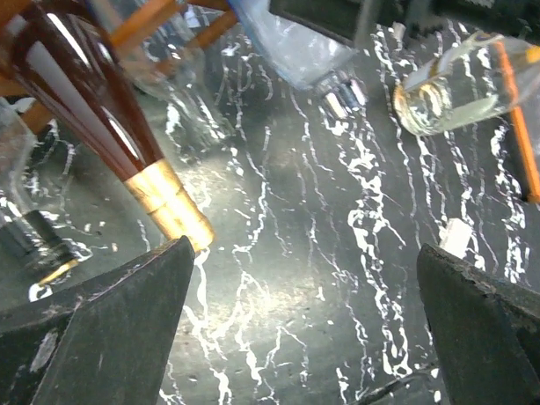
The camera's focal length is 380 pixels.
Does the dark bottle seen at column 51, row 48 appear to the left or to the right of the gold foil cap seen at column 154, row 187 in the frame? Answer: left
Ignoring left and right, is the gold foil cap seen at column 154, row 187 up or down from the dark bottle in the picture? Answer: down
